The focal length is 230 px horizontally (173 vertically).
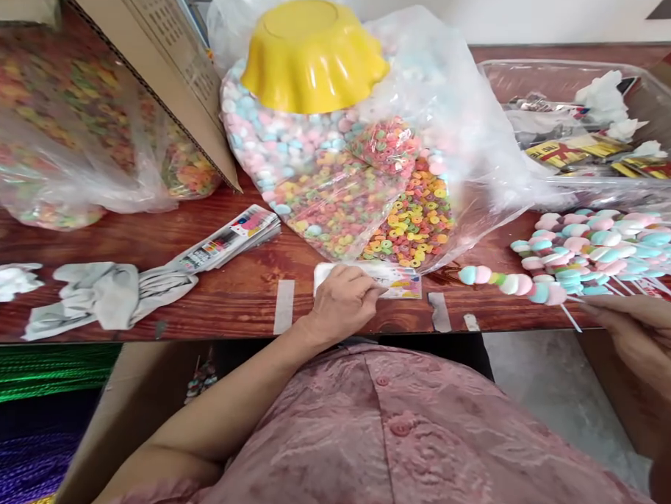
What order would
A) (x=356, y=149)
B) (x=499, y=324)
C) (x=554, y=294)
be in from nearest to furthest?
1. (x=554, y=294)
2. (x=499, y=324)
3. (x=356, y=149)

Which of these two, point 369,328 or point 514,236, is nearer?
point 369,328

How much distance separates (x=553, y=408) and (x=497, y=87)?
1.284 metres

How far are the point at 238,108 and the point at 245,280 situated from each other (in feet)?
1.315

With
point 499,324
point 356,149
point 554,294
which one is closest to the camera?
point 554,294

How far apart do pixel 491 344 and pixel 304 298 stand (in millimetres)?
882

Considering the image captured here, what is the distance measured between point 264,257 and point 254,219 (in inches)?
3.42

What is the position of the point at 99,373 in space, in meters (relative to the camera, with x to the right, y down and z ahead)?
(-0.726, 0.498, 0.778)

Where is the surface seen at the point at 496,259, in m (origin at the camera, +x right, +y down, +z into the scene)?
(0.269, 0.018, 0.365)

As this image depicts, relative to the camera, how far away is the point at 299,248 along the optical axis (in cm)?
39.9

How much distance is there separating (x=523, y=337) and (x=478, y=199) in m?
0.906

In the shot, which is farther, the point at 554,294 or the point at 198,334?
the point at 198,334

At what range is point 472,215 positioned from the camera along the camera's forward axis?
31.4 cm

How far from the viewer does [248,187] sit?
0.474 meters

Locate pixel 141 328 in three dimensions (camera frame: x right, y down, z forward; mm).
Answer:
(-282, 148, 361)

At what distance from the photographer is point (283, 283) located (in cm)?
36.9

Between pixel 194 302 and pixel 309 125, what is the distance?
452 mm

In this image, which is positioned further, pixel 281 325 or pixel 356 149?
pixel 356 149

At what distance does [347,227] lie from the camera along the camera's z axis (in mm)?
379

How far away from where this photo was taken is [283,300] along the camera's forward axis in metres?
0.357

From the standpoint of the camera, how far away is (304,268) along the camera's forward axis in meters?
0.380

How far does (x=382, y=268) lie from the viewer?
0.361 metres

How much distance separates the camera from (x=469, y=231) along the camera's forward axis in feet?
1.056
